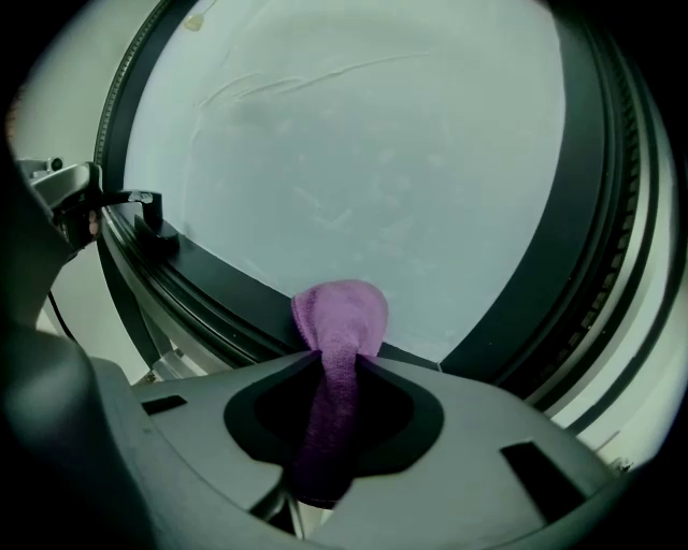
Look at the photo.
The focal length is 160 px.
[request] Would you say the spot at [204, 217] or the spot at [402, 204] is farther from the camera?
[reply] The spot at [204, 217]
[request] Would you say the spot at [414, 292] or the spot at [429, 218] is farther from the camera?
[reply] The spot at [414, 292]
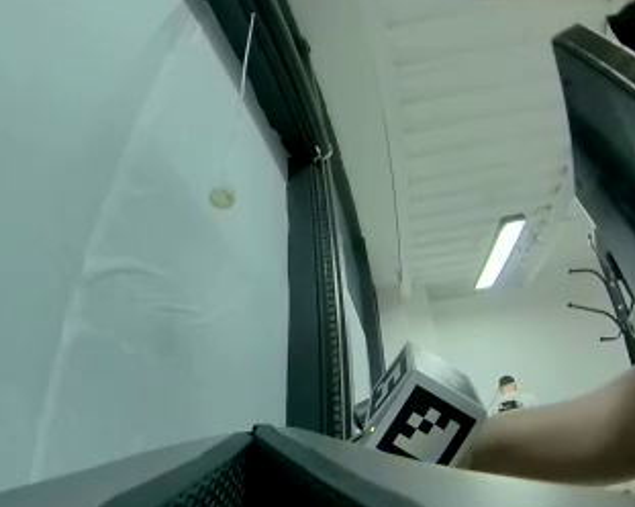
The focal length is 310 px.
[request] Would you say the spot at [227, 334] or the spot at [50, 434] is farther from the camera?
[reply] The spot at [227, 334]
[request] Would you say the spot at [5, 82] or the spot at [182, 95] is farther from the camera?
[reply] The spot at [182, 95]
